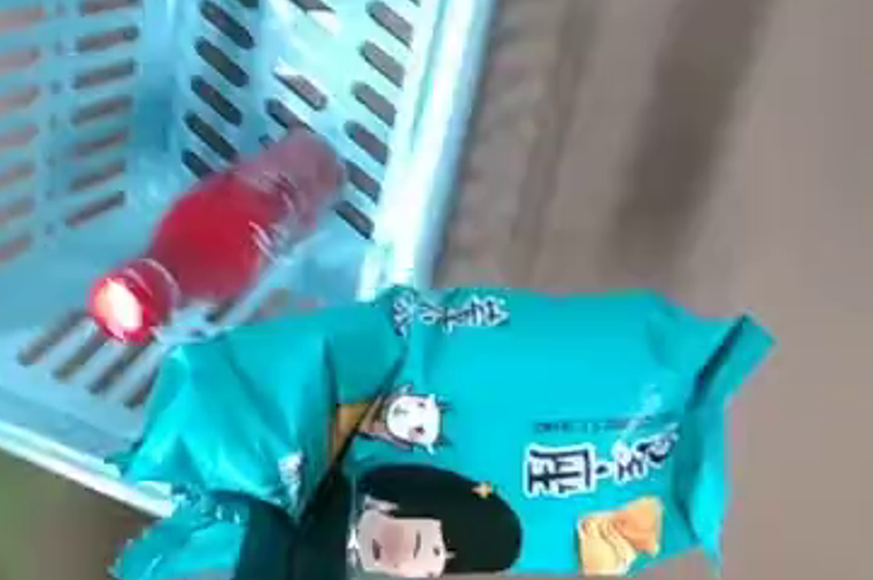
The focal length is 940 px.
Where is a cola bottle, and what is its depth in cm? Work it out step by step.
Location: (216, 233)
Edge pixels: (175, 201), (258, 283)
Span in pixels = √((258 - 175)² + (283 - 201)²) = 117 px
Actual span ≈ 5.1 cm
Depth = focal length · actual span / span in pixels = 940 · 5.1 / 117 = 41.0 cm
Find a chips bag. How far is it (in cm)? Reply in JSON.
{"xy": [458, 448], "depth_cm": 15.0}
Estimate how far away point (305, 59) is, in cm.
49.2
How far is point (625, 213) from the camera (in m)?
0.462
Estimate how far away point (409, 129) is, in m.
0.297
